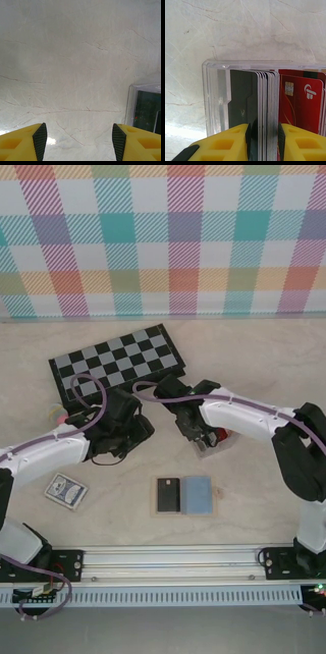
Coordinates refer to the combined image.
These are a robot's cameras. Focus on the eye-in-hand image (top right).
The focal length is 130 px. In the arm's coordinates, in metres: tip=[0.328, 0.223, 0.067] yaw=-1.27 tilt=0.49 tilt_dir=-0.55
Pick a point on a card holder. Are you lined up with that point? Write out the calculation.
Card holder: at (210, 97)
Where the gripper would land: (264, 130)
Error right in the picture ~ -0.034 m
Error up in the picture ~ 0.014 m
Picture right, in the arm's axes = (cos(yaw), sin(yaw)) = (cos(-1.27), sin(-1.27)) = (0.296, -0.955)
Picture up, in the arm's axes = (-sin(yaw), cos(yaw)) = (0.955, 0.296)
Move = error right * picture right + error up * picture up = -0.034 * (0.296, -0.955) + 0.014 * (0.955, 0.296) = (0.003, 0.037) m
Goal = tip + move = (0.328, 0.223) + (0.003, 0.037) = (0.331, 0.260) m
Length of the move = sqrt(0.003**2 + 0.037**2) = 0.037 m
Lined up (within 0.02 m)? 0.037 >= 0.02, so no
